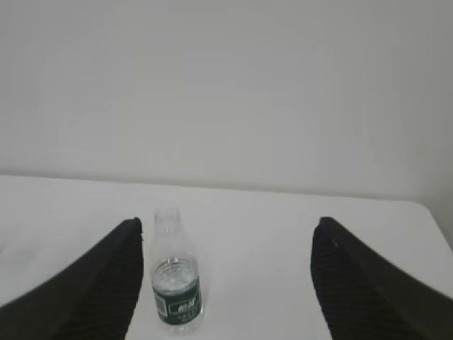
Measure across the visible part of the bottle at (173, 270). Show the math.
Physical size ~ 5.5 cm
Edges: (151, 273), (198, 268)
Apparent size = sqrt((198 - 151)**2 + (273 - 268)**2) = 47 px
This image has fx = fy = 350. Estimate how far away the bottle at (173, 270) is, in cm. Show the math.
Depth = focal length * physical size / apparent size = 350 * 5.5 / 47 = 41.0 cm
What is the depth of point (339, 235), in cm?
10.1
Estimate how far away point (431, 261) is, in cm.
53.6
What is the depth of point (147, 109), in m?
0.667
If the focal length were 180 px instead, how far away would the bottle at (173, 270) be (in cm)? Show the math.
Depth = focal length * physical size / apparent size = 180 * 5.5 / 47 = 21.1 cm
